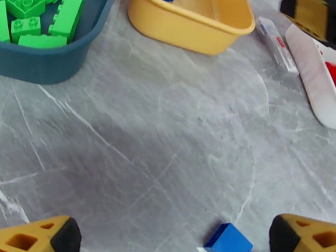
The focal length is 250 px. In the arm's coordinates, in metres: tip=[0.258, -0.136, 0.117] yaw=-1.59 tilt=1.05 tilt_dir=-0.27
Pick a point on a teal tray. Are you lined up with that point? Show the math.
Teal tray: at (20, 64)
Spot straight below the gripper: (123, 231)
Offset right in the image ~ -0.108 m
Offset up in the image ~ 0.110 m
Image right, in the arm's axes = (cos(yaw), sin(yaw)) = (cos(-1.59), sin(-1.59)) = (-0.019, -1.000)
Image up, in the arm's axes = (-sin(yaw), cos(yaw)) = (1.000, -0.019)
Move = offset right * image right + offset up * image up = -0.108 * (-0.019, -1.000) + 0.110 * (1.000, -0.019) = (0.112, 0.106) m
New position = tip + move = (0.258, -0.136) + (0.112, 0.106) = (0.370, -0.030) m
Distance to move = sqrt(0.112**2 + 0.106**2) = 0.154 m
Lined up (within 0.02 m)? 0.154 >= 0.02, so no
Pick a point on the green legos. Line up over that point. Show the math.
Green legos: at (23, 0)
Spot straight below the gripper: (123, 231)
Offset right in the image ~ -0.151 m
Offset up in the image ~ 0.209 m
Image right, in the arm's axes = (cos(yaw), sin(yaw)) = (cos(-1.59), sin(-1.59)) = (-0.019, -1.000)
Image up, in the arm's axes = (-sin(yaw), cos(yaw)) = (1.000, -0.019)
Move = offset right * image right + offset up * image up = -0.151 * (-0.019, -1.000) + 0.209 * (1.000, -0.019) = (0.212, 0.147) m
New position = tip + move = (0.258, -0.136) + (0.212, 0.147) = (0.470, 0.011) m
Distance to move = sqrt(0.212**2 + 0.147**2) = 0.258 m
Lined up before the move (within 0.02 m)? 0.258 >= 0.02, so no
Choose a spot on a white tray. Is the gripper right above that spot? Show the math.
White tray: at (329, 102)
Spot straight below the gripper: (123, 231)
Offset right in the image ~ 0.291 m
Offset up in the image ~ 0.172 m
Image right, in the arm's axes = (cos(yaw), sin(yaw)) = (cos(-1.59), sin(-1.59)) = (-0.019, -1.000)
Image up, in the arm's axes = (-sin(yaw), cos(yaw)) = (1.000, -0.019)
Move = offset right * image right + offset up * image up = 0.291 * (-0.019, -1.000) + 0.172 * (1.000, -0.019) = (0.166, -0.294) m
New position = tip + move = (0.258, -0.136) + (0.166, -0.294) = (0.424, -0.430) m
Distance to move = sqrt(0.166**2 + (-0.294)**2) = 0.338 m
Lined up (within 0.02 m)? 0.338 >= 0.02, so no
